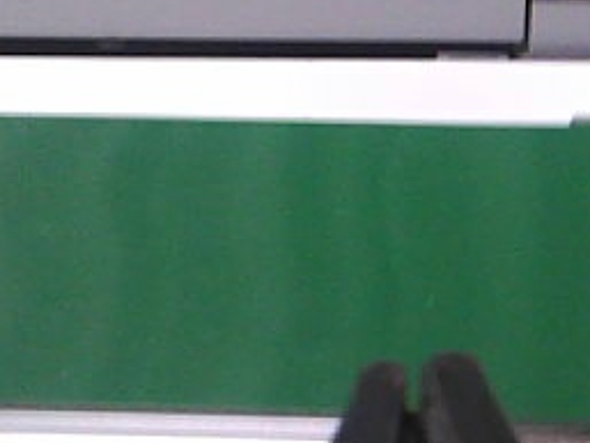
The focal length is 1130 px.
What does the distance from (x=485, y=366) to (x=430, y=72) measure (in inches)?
12.05

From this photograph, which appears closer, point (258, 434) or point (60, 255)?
point (258, 434)

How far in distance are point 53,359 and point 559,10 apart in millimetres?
358

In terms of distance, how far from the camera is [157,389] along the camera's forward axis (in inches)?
11.98

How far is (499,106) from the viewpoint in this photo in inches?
21.67

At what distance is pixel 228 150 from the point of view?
0.401m

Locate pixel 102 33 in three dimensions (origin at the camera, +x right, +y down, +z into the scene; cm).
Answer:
(-10.3, -10.2, 61.8)

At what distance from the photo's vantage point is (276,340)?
31.6 cm

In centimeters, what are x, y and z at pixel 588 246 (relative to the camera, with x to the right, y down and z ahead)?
(9.0, 0.8, 34.0)

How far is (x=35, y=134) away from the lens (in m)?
0.418

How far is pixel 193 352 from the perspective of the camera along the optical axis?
31.5cm

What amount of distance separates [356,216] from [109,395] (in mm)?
101

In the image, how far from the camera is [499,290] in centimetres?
32.7

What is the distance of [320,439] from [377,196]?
0.348 ft

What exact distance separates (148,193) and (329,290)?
0.265 ft

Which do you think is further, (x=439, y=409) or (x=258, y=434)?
(x=258, y=434)

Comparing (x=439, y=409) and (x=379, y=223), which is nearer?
(x=439, y=409)

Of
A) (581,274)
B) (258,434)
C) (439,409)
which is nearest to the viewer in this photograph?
(439,409)

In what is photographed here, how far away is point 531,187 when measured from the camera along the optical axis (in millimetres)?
369

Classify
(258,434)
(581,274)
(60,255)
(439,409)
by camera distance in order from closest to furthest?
(439,409) < (258,434) < (581,274) < (60,255)

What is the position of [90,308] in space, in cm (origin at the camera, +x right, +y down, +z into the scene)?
(-5.8, 2.4, 33.5)

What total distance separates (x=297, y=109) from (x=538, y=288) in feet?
0.845

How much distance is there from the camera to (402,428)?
0.097 m
